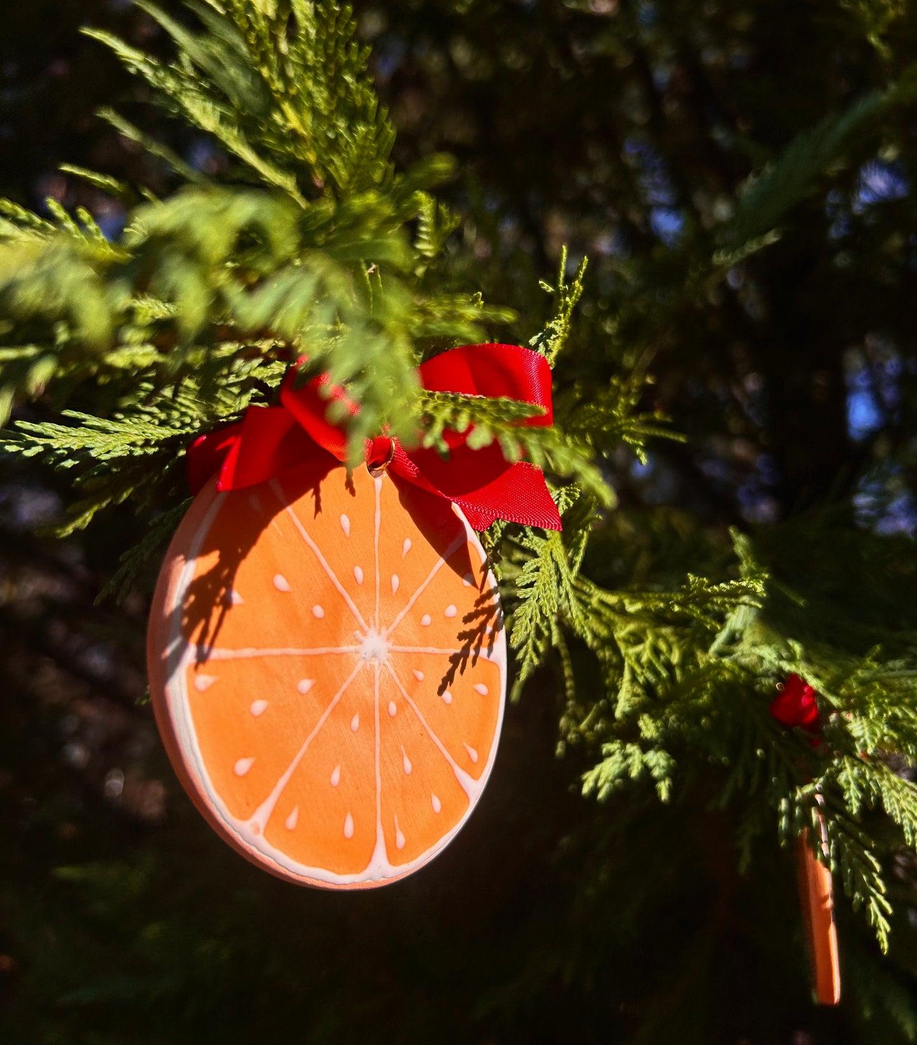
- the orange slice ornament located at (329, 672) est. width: 8.1 cm
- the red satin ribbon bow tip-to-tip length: 7.1 cm
